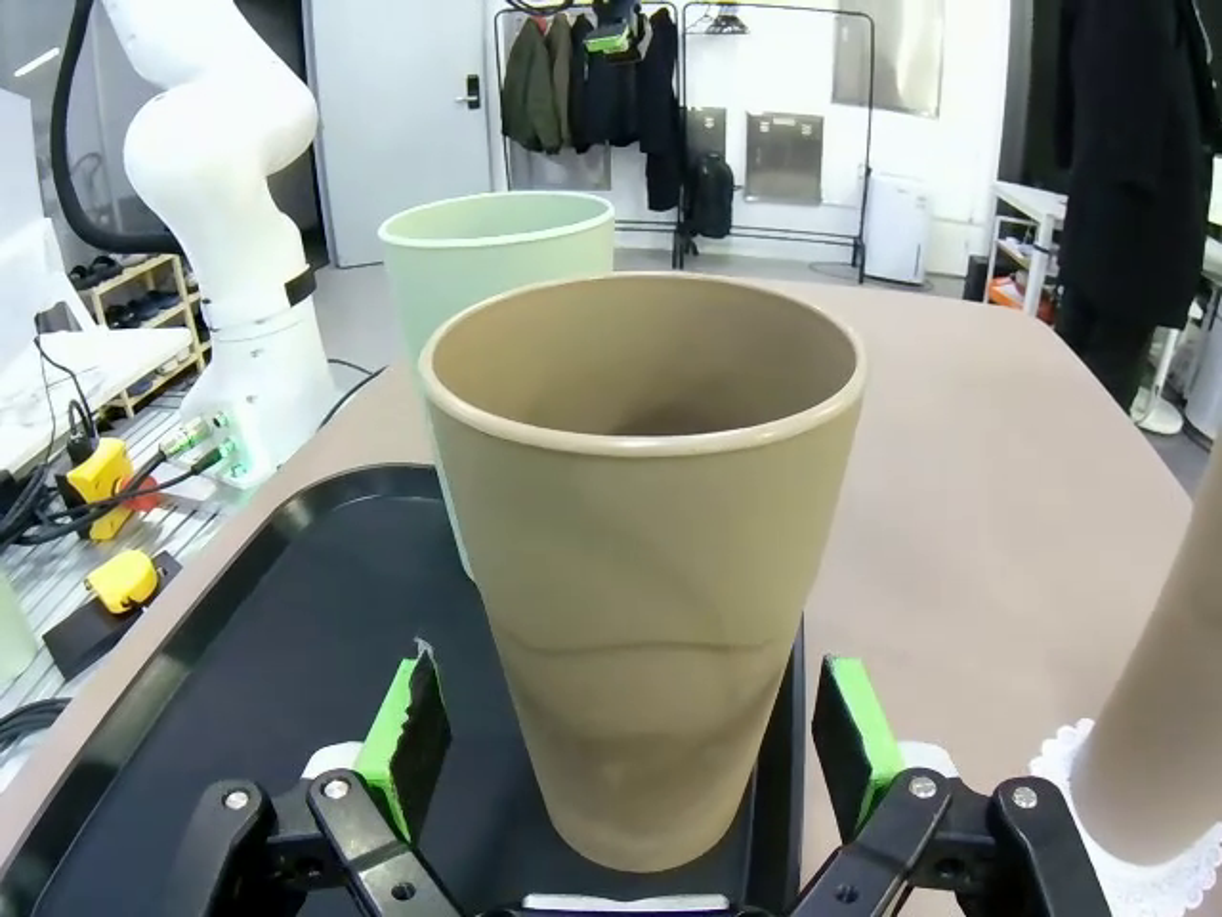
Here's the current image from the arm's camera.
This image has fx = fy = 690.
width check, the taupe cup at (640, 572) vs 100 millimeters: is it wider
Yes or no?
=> No
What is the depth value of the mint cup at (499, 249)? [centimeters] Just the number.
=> 20.1
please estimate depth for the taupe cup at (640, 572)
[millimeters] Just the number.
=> 108
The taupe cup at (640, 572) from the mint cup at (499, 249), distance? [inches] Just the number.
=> 5.2
